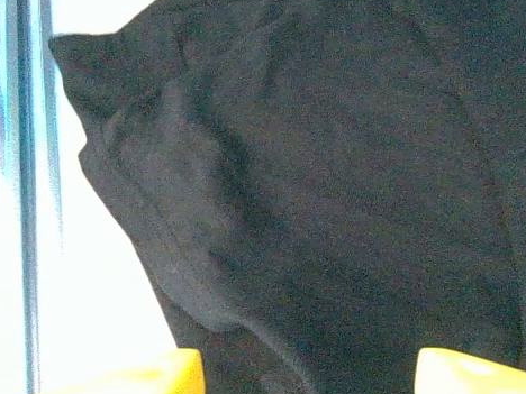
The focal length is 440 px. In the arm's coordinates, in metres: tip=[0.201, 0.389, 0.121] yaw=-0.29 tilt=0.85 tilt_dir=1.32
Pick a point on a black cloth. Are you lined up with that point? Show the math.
Black cloth: pixel (364, 157)
Where the gripper would land if it went straight down: (318, 379)
Error right in the image ≈ 0.025 m
Error up in the image ≈ 0.105 m
Image right, in the arm's axes = (cos(yaw), sin(yaw)) = (cos(-0.29), sin(-0.29)) = (0.958, -0.286)
Image up, in the arm's axes = (-sin(yaw), cos(yaw)) = (0.286, 0.958)
Move = error right × image right + error up × image up = 0.025 × (0.958, -0.286) + 0.105 × (0.286, 0.958) = (0.054, 0.093) m
Target = tip + move = (0.201, 0.389) + (0.054, 0.093) = (0.255, 0.482) m
Distance to move = √(0.054² + 0.093²) = 0.108 m
Lined up (within 0.02 m)? 0.108 ≥ 0.02, so no
